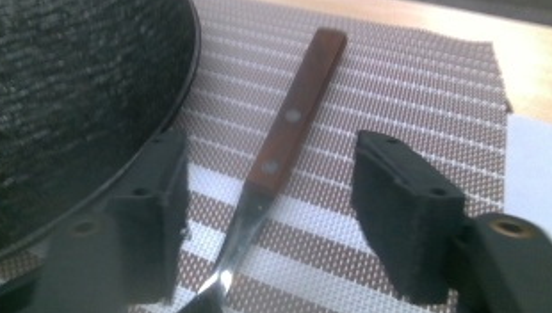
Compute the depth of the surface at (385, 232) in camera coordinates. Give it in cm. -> 8.4 cm.
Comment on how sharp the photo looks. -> The photo is somewhat soft and low in detail, with the nearby gripper parts especially blurry.
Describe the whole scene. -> A utensil with a riveted handle and a metal end lies on a woven, striped mat between two dark gripper fingers. A large, dark, speckled round object fills the left side. A pale flat item sits at the right edge, and a light wood-toned surface shows along the top.
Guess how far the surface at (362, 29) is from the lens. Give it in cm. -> 23.2 cm.
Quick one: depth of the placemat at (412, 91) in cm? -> 18.4 cm.
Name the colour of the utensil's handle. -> The handle is reddish brown.
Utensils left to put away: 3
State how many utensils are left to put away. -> 3 utensils
